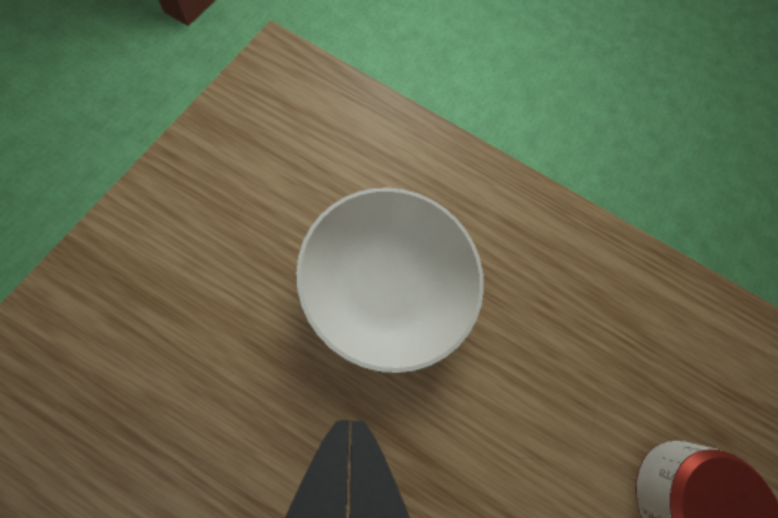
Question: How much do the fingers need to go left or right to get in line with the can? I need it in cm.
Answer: That's 24.1 cm to the right.

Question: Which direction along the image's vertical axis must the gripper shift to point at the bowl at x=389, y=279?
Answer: Shift up.

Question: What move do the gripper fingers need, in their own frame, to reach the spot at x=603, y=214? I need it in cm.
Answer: You'd move 24.1 cm to the right, 8.5 cm up and 20.0 cm forward.

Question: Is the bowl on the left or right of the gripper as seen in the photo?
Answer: From what I can see, right.

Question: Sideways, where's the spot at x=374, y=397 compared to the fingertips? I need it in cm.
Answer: 1.7 cm to the right, more or less.

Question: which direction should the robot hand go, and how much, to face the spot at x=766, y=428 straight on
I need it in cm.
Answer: The offset is 35.0 cm to the right and 9.4 cm down.

